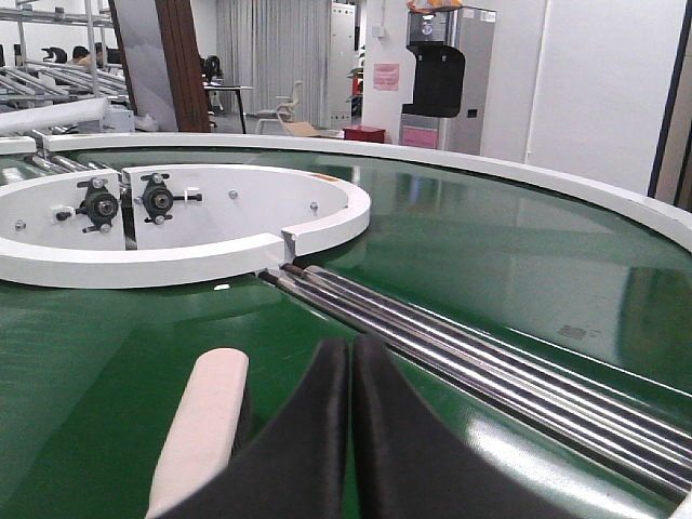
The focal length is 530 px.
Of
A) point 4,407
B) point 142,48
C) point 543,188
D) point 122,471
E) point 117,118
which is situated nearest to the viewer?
point 122,471

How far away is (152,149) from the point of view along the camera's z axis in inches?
63.34

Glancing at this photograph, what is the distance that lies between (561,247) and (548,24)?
2.866 meters

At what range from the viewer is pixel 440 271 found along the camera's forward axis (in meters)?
0.707

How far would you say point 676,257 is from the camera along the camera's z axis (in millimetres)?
786

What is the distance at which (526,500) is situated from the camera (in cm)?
6.1

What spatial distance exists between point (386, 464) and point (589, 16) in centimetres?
354.1

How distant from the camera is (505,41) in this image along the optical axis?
11.207 ft

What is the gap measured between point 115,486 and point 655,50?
331.4 cm

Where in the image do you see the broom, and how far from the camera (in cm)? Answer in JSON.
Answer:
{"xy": [205, 427], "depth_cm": 30.3}

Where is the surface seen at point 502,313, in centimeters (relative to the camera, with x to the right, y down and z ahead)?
(17.2, 7.8, 59.5)

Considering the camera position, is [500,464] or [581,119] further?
[581,119]

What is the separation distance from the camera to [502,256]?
774 mm

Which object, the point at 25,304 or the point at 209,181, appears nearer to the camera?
the point at 25,304

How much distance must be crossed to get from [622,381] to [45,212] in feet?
2.971

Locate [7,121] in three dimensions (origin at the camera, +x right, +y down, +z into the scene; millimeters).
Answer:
(-1079, -384, 1708)

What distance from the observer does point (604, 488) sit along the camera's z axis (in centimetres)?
34.8

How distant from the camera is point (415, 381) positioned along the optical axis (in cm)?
45.6
